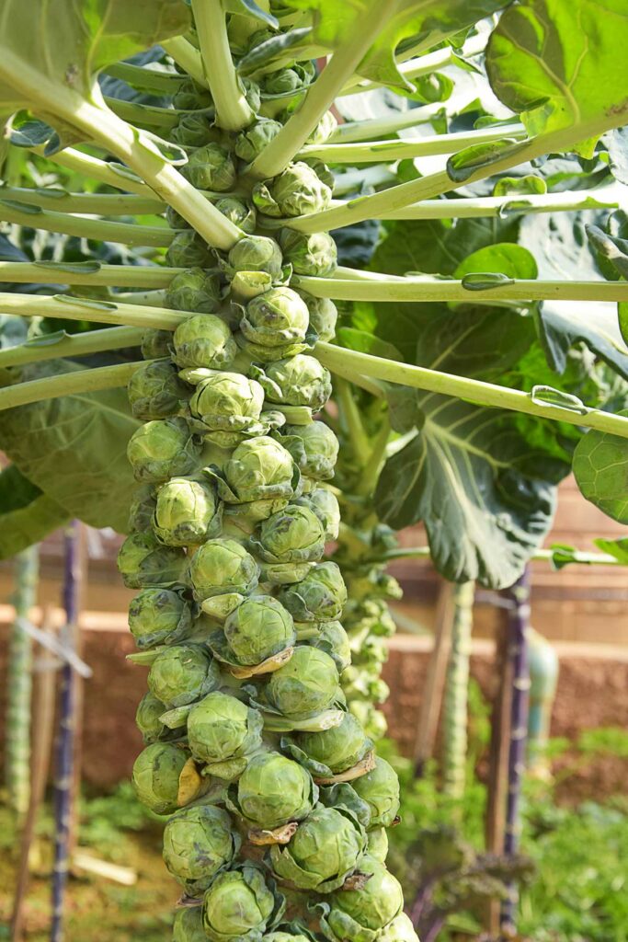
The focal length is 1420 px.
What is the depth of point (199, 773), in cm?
71.0
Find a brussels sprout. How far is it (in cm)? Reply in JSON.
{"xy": [320, 851], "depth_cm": 68.6}
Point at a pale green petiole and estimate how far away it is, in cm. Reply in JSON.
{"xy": [409, 145], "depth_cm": 82.2}
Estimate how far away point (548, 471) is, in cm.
98.5
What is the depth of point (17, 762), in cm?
253.9
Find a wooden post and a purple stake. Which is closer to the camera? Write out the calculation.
Wooden post: at (434, 679), depth ~ 225.7 cm
Purple stake: at (517, 730), depth ~ 175.8 cm
Depths: 175.8 < 225.7
Closer to the camera: purple stake
